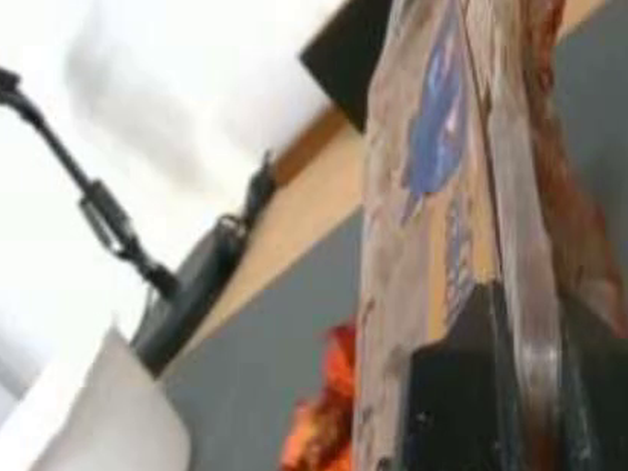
Please compute the straight-line distance between the surface at (186, 233) and the surface at (447, 451). Answer in mm. Leave out the unit.
Answer:
985
The surface at (526, 293) and the surface at (441, 270): how much farther off is the second one? Answer in mm. Leave out the unit.
Answer:
44
I need to know: is the surface at (113, 418) nearer the camera than the surface at (342, 348) is? Answer yes or no.
Answer:
No
How far apart, point to point, are the surface at (342, 348) and the surface at (441, 270)? Answer in mm. Leave out the unit.
Answer:
229
Could you estimate how far the surface at (186, 233) is from the camera? Answer in mm. Leave out the unit.
Answer:
1066
